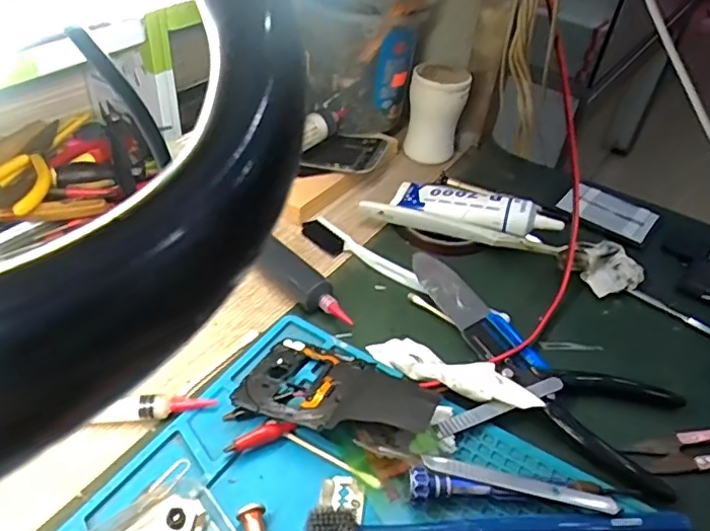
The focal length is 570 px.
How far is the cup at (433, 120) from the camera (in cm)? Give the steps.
Edges: (444, 65), (424, 164)
True size ≈ 9.8 cm
Size in pixels = √((444 − 424)² + (164 − 65)²) = 101 px
Distance from the camera = focal length × true size / size in pixels = 570 × 9.8 / 101 = 55.3 cm
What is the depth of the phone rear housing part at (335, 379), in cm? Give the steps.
Edges: (247, 375), (430, 423)
True size ≈ 10.6 cm
Size in pixels = √((430 − 247)² + (423 − 375)²) = 189 px
Distance from the camera = focal length × true size / size in pixels = 570 × 10.6 / 189 = 32.0 cm
